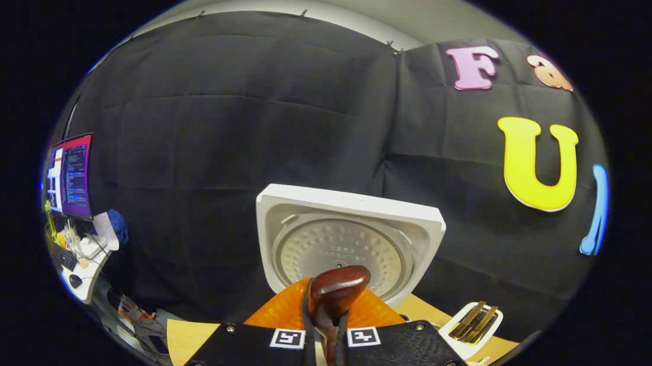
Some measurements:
Q1. Guess how far the lid is from the lens. Tell me briefly. Answer not visible if you can't see it.
A1. Approximately 24.2 centimetres.

Q2. Say how far the surface at [269, 169] is from the surface at [324, 126]. Tell me briefly.
A2. I get 32.2 centimetres.

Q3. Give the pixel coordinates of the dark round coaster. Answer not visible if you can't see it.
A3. not visible

